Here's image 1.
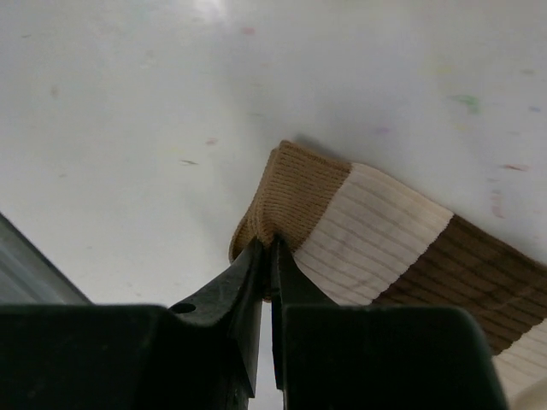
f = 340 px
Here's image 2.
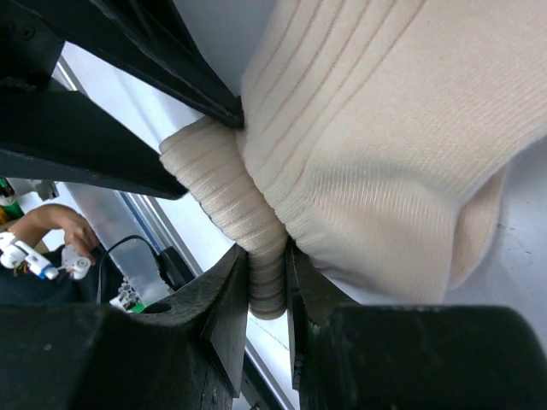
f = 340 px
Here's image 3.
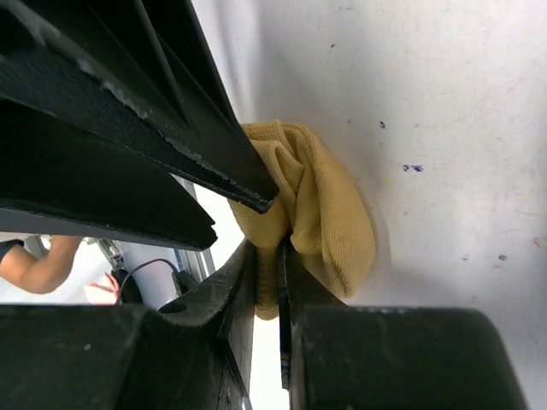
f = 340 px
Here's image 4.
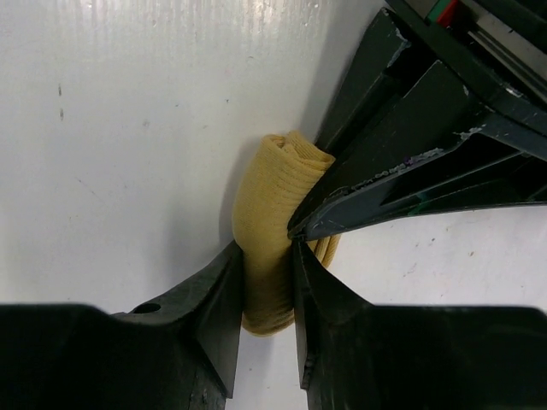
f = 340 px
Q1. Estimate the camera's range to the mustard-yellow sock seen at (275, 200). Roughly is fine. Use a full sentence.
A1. Measured from the camera, the mustard-yellow sock seen at (275, 200) is 12 centimeters away.

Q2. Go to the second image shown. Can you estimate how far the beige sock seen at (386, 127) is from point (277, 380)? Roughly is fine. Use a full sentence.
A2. The Euclidean distance from point (277, 380) to the beige sock seen at (386, 127) measures 28 centimeters.

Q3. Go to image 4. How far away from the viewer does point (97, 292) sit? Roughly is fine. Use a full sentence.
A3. Point (97, 292) sits 14 centimeters from the camera.

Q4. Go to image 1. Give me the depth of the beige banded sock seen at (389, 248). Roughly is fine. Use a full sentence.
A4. Relative to the camera, the beige banded sock seen at (389, 248) sits at a depth of 15 centimeters.

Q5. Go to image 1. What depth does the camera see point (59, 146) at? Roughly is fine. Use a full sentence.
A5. The distance between the lens and point (59, 146) is 14 centimeters.

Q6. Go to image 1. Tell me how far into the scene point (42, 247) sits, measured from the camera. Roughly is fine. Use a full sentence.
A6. Relative to the camera, point (42, 247) sits at a depth of 18 centimeters.

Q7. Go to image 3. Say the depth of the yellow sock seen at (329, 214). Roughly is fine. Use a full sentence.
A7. The estimated depth of the yellow sock seen at (329, 214) from the camera is 11 centimeters.

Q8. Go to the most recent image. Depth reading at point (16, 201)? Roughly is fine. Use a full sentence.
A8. Point (16, 201) is at a depth of 12 centimeters.

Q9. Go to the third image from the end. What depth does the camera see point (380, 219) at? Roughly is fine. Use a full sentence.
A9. From where the picture was taken, point (380, 219) is about 10 centimeters away.

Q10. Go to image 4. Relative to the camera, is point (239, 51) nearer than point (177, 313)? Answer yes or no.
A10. no

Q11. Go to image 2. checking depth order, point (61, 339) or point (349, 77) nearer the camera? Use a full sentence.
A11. Of point (61, 339) and point (349, 77), the lower depth value goes to point (61, 339).

